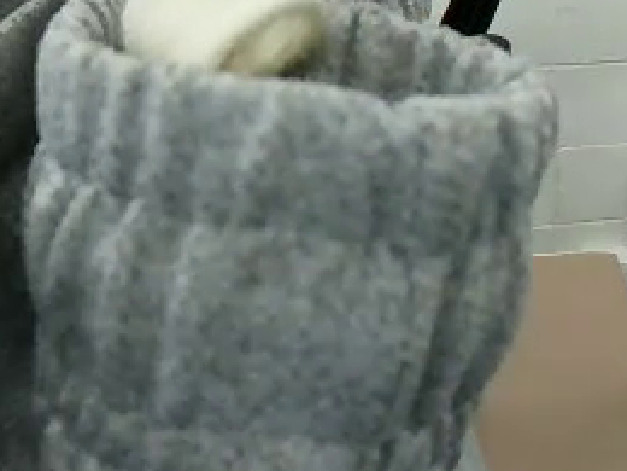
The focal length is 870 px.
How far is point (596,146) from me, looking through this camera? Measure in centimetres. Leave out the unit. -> 186
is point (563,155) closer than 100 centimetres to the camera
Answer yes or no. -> No
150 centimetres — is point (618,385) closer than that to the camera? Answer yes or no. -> Yes
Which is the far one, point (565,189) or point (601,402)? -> point (565,189)
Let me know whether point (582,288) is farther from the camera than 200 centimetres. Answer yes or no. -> No
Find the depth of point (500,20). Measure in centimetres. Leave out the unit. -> 174
